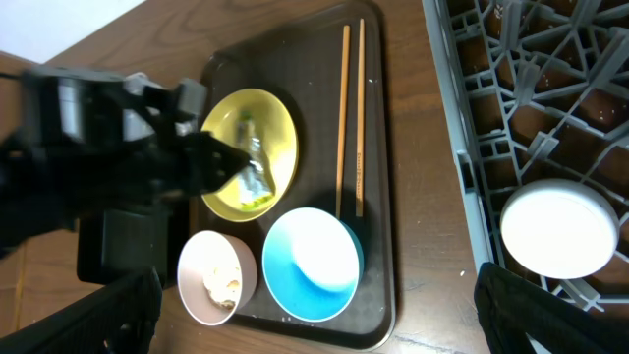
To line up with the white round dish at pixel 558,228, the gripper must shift right.
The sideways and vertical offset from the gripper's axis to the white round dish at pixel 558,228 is 15cm to the right and 4cm down.
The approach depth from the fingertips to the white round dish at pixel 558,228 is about 9cm.
